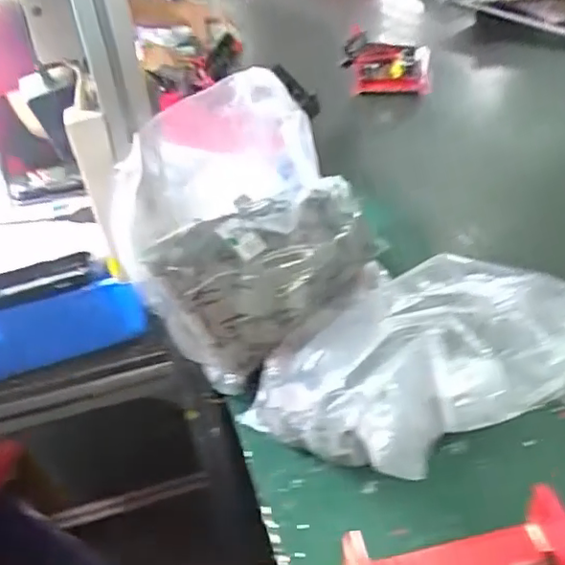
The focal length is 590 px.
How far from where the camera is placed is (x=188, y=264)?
537 millimetres

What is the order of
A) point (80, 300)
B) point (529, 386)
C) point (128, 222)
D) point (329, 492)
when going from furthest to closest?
1. point (80, 300)
2. point (128, 222)
3. point (329, 492)
4. point (529, 386)

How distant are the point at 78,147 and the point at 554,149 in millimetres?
1158

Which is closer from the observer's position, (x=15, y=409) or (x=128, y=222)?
(x=128, y=222)

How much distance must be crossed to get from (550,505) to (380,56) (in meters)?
1.016

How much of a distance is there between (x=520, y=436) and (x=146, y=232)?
1.222 ft

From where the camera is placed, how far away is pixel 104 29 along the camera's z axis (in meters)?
0.499

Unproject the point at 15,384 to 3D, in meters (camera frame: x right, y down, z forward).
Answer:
(-0.281, 0.107, 0.621)

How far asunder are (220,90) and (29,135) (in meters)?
0.796

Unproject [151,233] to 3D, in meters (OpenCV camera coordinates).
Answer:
(-0.122, -0.046, 0.551)

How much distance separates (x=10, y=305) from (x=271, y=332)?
25.9cm

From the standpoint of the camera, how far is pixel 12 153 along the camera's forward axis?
122.3 cm

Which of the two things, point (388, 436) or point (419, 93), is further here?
point (419, 93)

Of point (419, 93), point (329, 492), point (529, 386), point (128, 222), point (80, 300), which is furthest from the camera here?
point (419, 93)

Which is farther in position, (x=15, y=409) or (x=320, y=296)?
(x=15, y=409)

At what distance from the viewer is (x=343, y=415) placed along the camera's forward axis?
440 mm

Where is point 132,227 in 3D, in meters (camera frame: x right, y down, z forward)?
(-0.134, -0.049, 0.529)

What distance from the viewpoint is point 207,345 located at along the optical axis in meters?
0.570

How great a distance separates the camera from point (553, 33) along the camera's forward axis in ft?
4.400

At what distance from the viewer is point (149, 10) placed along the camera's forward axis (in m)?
1.510

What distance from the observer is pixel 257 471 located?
1.647ft

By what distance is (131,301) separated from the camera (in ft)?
2.013

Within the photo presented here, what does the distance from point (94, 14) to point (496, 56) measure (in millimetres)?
1065
